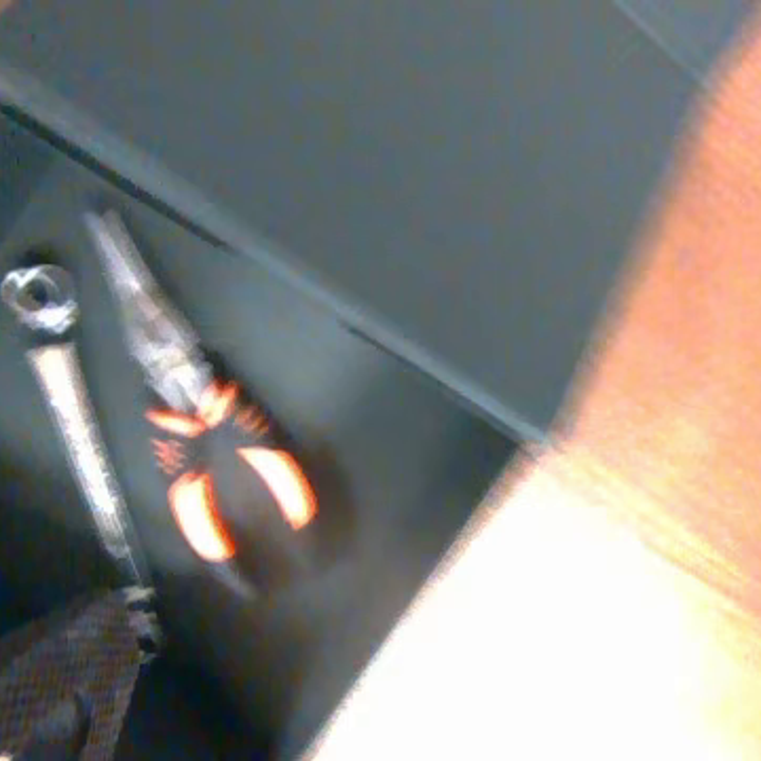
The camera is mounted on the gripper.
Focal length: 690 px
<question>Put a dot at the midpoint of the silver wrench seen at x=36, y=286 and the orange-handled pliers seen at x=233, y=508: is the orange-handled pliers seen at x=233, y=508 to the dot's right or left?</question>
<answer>right</answer>
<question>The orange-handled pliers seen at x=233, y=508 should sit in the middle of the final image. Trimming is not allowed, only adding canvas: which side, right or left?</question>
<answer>left</answer>
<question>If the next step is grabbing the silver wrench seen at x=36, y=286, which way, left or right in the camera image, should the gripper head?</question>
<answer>left</answer>
